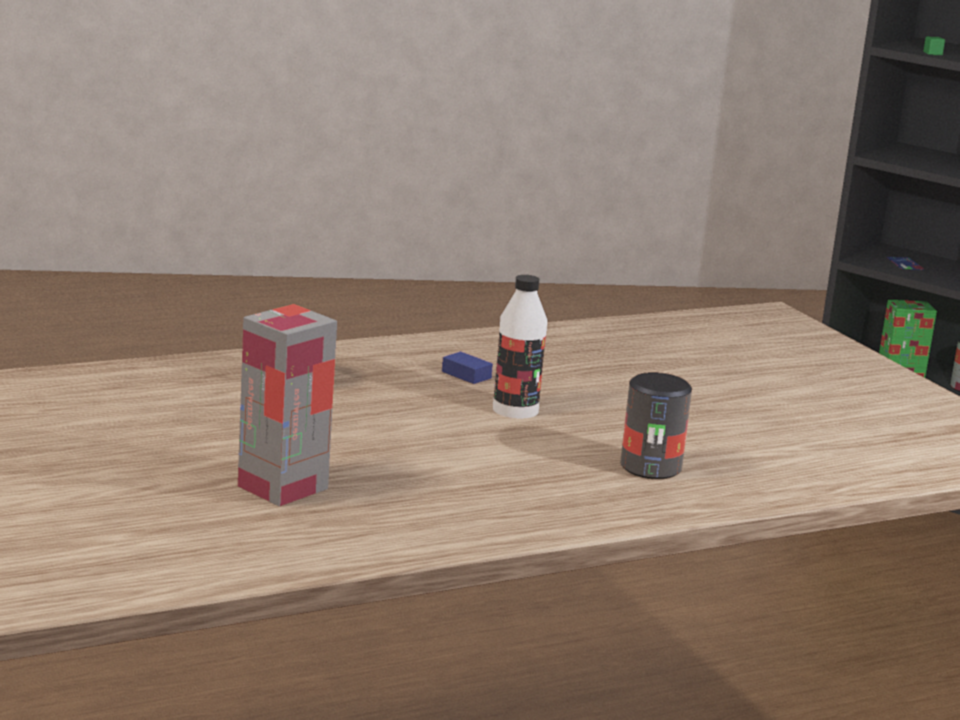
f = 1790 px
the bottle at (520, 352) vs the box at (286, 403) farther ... The bottle
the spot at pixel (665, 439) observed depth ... 2.1 m
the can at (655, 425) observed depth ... 2.1 m
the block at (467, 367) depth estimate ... 2.3 m
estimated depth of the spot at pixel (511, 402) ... 2.2 m
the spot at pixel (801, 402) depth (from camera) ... 2.4 m
